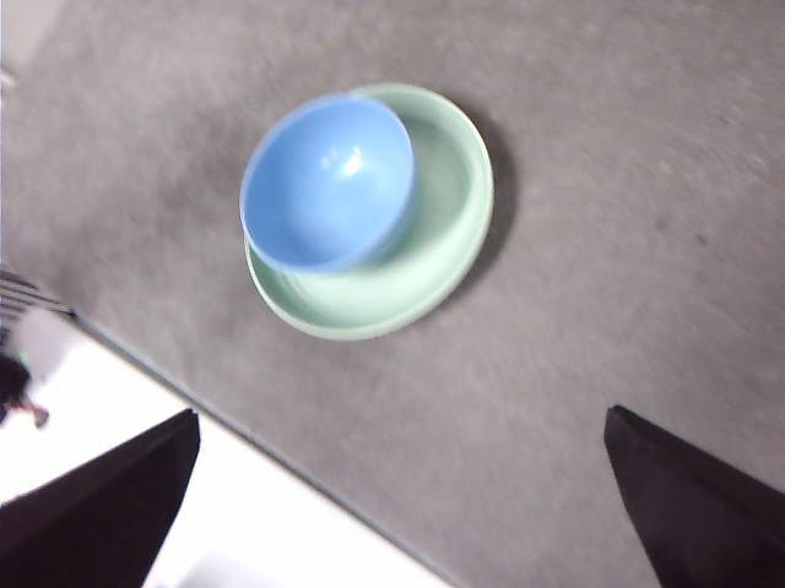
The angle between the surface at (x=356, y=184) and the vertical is 80 degrees.
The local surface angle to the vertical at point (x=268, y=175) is 25 degrees.
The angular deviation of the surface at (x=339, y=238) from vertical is 76 degrees.
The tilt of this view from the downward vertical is 28 degrees.
